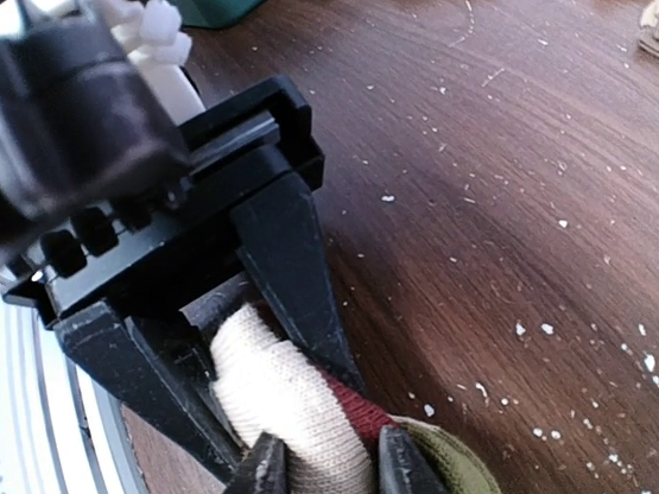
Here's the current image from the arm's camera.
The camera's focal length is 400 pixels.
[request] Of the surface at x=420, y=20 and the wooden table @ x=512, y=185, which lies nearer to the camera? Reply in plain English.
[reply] That's the wooden table @ x=512, y=185.
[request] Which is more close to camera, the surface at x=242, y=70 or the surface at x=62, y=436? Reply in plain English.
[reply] That's the surface at x=62, y=436.
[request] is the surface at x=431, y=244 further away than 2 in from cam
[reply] yep
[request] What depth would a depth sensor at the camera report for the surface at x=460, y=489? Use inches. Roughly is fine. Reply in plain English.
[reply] I'd estimate 3 in.
